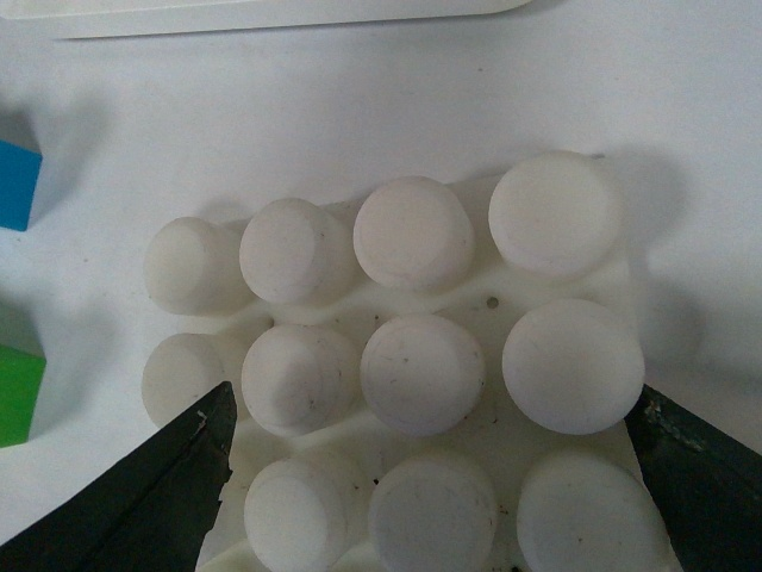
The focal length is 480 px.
**For the gripper to line itself up with the green brick @ (22, 370), does it need to move left or right?**
left

**Relative to where the green brick @ (22, 370) is in the frame, is the blue brick @ (19, 163) up or down?**
up

**Hey, if I nudge the gripper 22 cm forward, are the fingertips going to end up short of the blue brick @ (19, 163)? (yes/no)**
no

**Which side of the gripper jaws is the blue brick @ (19, 163) on in the image, right or left?**
left

